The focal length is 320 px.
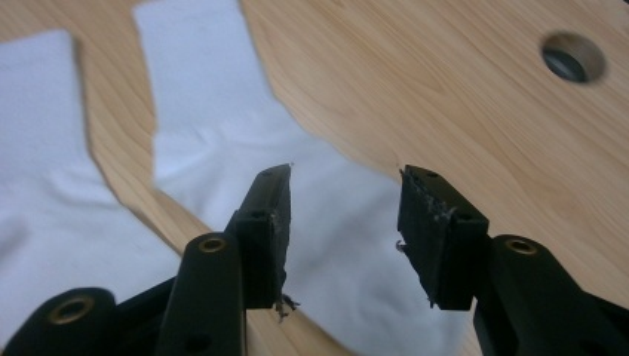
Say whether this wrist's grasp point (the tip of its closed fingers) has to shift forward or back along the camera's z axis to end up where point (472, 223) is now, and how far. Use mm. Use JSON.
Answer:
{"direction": "back", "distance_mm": 43}

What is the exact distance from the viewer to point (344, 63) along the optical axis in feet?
0.728

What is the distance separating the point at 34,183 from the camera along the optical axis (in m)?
0.174

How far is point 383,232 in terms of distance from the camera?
18.2cm

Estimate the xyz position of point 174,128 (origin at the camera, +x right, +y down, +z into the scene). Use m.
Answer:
(-0.085, -0.030, 0.196)

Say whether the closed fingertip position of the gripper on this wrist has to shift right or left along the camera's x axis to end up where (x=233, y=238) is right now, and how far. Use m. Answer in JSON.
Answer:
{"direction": "left", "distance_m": 0.027}

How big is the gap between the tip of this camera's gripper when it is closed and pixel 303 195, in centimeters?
7.5

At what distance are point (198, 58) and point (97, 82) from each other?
0.064 metres

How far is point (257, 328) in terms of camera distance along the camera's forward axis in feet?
0.525

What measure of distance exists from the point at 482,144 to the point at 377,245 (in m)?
0.098

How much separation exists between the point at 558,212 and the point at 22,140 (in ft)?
1.040

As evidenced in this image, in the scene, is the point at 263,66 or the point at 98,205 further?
the point at 263,66

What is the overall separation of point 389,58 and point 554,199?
0.138 meters

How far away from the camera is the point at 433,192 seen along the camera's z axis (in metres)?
0.082

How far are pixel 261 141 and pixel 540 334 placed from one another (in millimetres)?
169

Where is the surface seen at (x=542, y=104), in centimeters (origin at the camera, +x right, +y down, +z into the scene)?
(15.7, -5.0, 22.1)

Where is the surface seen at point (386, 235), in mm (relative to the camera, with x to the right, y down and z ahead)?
(41, 32, 182)

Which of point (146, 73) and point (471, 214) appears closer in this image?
point (471, 214)

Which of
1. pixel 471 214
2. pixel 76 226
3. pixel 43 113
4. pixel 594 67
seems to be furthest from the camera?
pixel 594 67

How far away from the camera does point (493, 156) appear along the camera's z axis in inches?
8.02

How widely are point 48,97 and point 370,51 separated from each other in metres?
0.207

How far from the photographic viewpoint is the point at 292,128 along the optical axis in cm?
20.1

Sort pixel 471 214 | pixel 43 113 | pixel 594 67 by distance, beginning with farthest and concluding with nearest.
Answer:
1. pixel 594 67
2. pixel 43 113
3. pixel 471 214

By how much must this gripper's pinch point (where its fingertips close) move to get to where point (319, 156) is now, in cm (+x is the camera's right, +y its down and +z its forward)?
(-0.5, -1.9, 8.3)

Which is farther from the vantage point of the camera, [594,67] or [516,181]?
[594,67]

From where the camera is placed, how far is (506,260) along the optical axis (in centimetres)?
6.3

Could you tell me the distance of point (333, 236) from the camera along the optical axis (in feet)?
0.587
